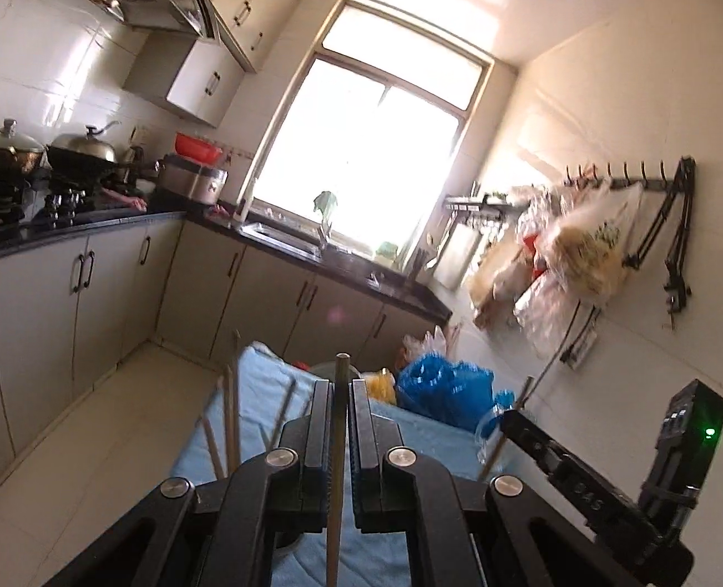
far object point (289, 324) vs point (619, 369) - point (289, 324)
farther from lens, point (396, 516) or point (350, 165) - point (350, 165)
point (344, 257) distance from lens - 180cm
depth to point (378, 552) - 36cm
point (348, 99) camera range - 202cm
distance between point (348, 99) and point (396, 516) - 238cm
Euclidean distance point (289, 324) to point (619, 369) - 144cm
